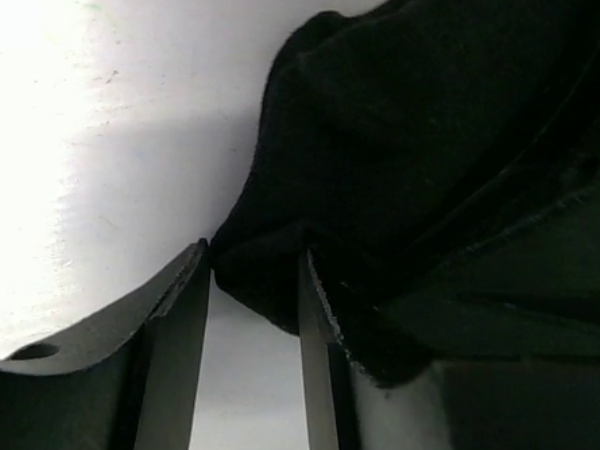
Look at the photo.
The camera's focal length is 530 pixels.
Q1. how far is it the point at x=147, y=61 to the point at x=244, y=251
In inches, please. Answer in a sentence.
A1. The 3D distance between the point at x=147, y=61 and the point at x=244, y=251 comes to 2.2 inches.

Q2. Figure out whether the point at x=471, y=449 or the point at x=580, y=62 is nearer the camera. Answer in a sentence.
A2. Of the point at x=580, y=62 and the point at x=471, y=449, nearest the camera position is the point at x=471, y=449.

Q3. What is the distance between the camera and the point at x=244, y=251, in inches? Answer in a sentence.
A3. From where the picture was taken, the point at x=244, y=251 is about 5.8 inches away.

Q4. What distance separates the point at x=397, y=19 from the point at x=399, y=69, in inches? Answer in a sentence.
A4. The distance of the point at x=397, y=19 from the point at x=399, y=69 is about 0.5 inches.

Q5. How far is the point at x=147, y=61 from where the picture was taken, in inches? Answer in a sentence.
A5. The distance from the camera to the point at x=147, y=61 is 5.0 inches.

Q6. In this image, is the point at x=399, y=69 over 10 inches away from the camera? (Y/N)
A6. N

